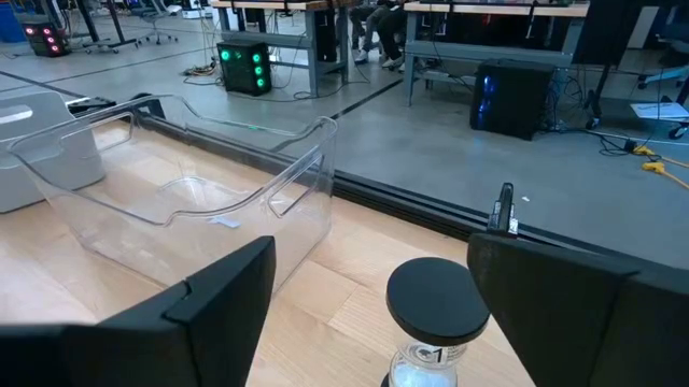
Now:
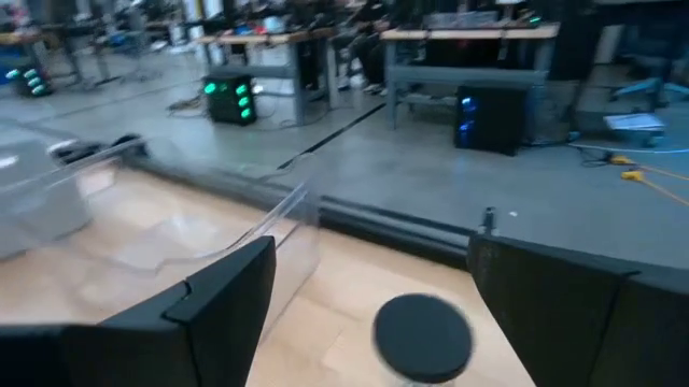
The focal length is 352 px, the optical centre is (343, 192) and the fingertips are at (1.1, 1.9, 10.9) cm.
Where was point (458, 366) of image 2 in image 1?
[471, 331]
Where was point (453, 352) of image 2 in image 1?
[465, 318]
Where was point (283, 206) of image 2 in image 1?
[293, 170]
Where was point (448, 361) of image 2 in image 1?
[460, 326]
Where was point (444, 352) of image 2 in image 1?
[455, 318]
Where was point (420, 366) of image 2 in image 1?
[433, 327]
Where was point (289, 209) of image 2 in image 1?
[299, 173]
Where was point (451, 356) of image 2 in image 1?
[463, 321]
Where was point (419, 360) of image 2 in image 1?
[432, 322]
